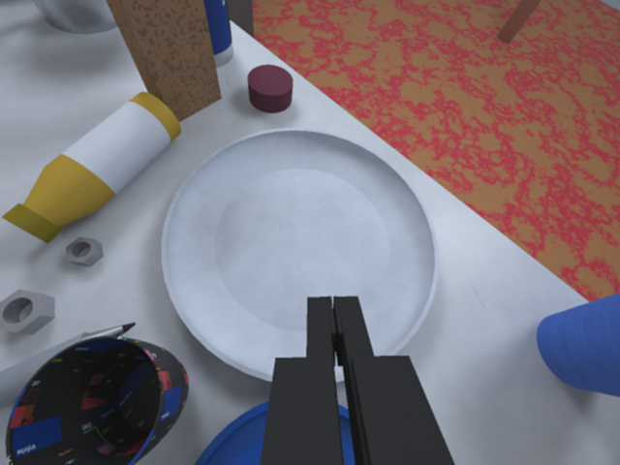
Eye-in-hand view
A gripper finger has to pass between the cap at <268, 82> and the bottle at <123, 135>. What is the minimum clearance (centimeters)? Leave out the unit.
8.3
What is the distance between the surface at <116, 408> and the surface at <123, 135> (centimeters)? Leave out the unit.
19.4
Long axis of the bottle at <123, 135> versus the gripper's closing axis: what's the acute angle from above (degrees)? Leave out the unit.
62
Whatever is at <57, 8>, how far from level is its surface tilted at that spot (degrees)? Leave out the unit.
89
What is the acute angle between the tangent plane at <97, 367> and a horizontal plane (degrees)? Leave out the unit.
84
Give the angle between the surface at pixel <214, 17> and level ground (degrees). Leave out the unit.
90
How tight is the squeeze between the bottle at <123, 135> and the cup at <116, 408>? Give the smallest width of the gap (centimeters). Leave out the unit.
10.3
